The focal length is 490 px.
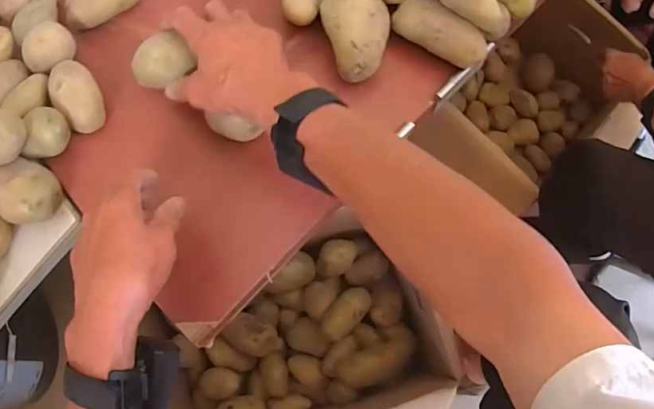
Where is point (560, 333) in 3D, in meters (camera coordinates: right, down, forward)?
(0.117, 0.068, 0.223)

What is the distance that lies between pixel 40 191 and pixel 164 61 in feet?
0.59

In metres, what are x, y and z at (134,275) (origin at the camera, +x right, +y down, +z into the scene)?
(-0.132, 0.048, 0.313)

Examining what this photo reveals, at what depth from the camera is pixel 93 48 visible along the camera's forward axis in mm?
531

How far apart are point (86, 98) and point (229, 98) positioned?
0.18m

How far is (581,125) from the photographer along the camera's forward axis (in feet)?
3.04

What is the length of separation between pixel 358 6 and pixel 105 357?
395 mm

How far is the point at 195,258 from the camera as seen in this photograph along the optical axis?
0.45 m

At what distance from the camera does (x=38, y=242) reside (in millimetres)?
460

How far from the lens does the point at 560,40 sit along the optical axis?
3.125ft

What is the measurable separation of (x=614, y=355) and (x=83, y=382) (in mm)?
318

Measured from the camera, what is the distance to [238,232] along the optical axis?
46.5 centimetres

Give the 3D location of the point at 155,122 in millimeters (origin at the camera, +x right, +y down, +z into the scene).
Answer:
(-179, -82, 482)

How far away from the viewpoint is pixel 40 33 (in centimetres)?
44.3

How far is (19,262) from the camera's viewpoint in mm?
451

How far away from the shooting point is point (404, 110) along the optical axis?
497mm
